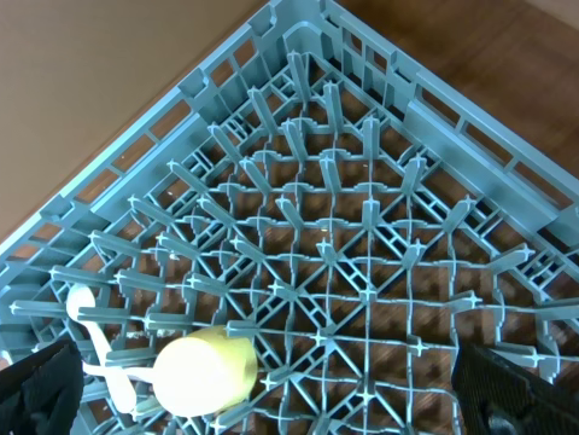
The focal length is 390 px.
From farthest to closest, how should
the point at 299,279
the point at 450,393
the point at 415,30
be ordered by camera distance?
the point at 415,30, the point at 299,279, the point at 450,393

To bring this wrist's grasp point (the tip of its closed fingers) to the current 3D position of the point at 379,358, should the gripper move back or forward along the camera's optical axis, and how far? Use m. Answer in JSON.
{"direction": "forward", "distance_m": 0.262}

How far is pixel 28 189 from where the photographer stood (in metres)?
0.477

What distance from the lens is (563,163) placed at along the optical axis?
37.4 centimetres

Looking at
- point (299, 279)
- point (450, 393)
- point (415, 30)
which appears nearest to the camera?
point (450, 393)

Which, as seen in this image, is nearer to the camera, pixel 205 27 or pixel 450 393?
pixel 450 393

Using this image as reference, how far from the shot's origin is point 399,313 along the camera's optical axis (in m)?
0.364

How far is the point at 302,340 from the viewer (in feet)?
1.233

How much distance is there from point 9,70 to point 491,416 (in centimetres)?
46.3

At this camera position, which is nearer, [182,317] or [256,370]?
[256,370]

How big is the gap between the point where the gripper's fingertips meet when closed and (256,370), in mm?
264

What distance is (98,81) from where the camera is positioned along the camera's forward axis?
1.436ft

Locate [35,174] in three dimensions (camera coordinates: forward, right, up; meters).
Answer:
(0.469, -0.318, 0.054)

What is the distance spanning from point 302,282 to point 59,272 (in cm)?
25.5

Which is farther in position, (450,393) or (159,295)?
(159,295)

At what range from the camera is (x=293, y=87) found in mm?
450

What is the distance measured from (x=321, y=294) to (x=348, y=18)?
260 mm

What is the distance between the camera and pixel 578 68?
397 millimetres

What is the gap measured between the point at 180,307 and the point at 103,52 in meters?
0.292

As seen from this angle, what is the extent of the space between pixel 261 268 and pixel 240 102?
19.5 centimetres

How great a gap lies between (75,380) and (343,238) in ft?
1.056

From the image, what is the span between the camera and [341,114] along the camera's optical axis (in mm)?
438

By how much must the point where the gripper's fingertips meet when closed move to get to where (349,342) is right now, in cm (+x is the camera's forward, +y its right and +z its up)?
(26.8, 6.0, -8.0)

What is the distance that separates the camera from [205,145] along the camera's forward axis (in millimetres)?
456

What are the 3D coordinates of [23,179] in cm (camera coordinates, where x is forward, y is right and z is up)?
(46.3, -33.0, 4.7)

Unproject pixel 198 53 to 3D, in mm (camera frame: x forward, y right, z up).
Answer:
(502, -119, 213)

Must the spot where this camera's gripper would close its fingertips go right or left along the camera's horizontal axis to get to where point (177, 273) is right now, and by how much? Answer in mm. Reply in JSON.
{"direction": "left", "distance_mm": 118}
